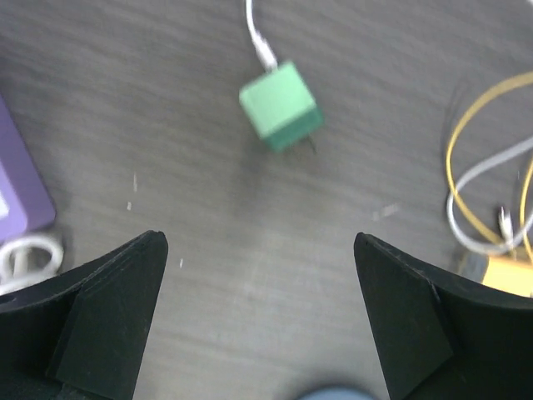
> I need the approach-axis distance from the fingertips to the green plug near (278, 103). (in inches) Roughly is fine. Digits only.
4
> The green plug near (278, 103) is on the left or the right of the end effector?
right
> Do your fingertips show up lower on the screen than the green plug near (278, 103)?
yes
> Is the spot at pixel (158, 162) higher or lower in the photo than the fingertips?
higher
